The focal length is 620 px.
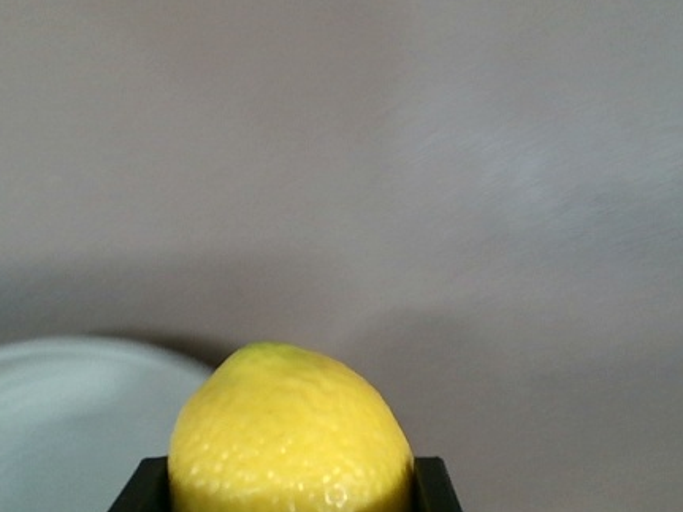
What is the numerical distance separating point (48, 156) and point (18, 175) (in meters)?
0.014

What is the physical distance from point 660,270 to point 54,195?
233mm

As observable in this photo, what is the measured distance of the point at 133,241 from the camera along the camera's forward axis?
9.05 inches

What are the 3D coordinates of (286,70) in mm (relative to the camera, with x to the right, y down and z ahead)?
(-21, -70, 231)

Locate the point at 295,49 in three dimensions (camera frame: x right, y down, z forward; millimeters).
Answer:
(-17, -78, 231)

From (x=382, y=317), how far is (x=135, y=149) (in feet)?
0.370

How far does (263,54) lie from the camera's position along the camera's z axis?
9.09 inches

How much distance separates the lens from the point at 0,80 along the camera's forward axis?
0.230 metres

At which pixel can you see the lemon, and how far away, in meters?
(292, 482), 0.131 meters

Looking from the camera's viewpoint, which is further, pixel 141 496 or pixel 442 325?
pixel 442 325

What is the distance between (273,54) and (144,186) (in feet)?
0.228

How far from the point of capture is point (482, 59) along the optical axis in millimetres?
233

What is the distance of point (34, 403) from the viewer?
22.1 centimetres

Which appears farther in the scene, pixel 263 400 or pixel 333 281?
pixel 333 281

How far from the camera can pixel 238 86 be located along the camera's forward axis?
9.08 inches

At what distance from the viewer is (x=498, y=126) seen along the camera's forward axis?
23.3 cm

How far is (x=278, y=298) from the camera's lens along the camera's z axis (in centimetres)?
23.1
